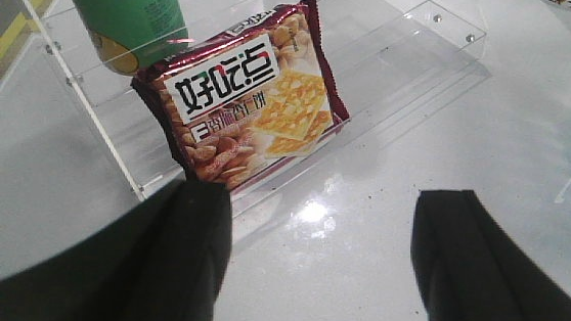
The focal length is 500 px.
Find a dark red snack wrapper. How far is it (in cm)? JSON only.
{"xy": [244, 103], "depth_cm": 35.7}
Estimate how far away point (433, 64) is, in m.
0.510
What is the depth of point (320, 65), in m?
0.395
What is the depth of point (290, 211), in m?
0.396
